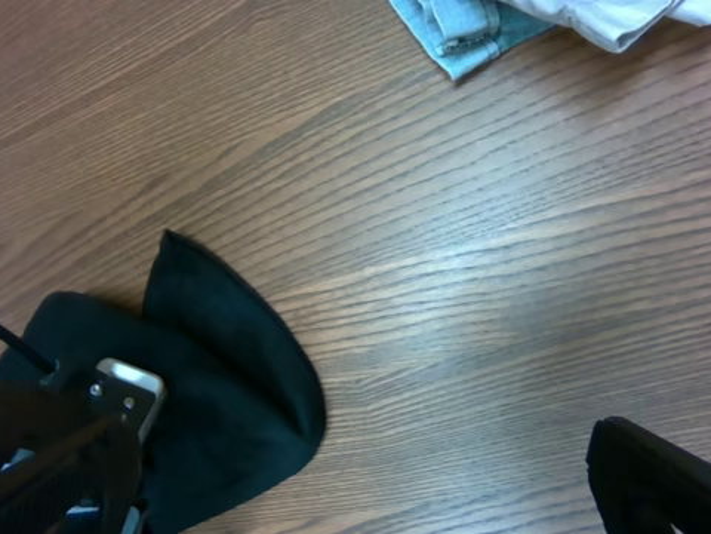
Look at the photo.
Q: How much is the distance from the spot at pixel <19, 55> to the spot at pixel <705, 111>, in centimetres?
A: 54.4 centimetres
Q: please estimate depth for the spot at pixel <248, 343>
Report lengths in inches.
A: 14.0 inches
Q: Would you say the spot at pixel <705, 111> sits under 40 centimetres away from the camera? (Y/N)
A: Y
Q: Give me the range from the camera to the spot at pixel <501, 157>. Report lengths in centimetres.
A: 30.6 centimetres
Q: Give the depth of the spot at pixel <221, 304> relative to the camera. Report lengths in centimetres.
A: 36.6 centimetres
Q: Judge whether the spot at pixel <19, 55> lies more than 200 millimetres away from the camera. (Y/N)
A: Y
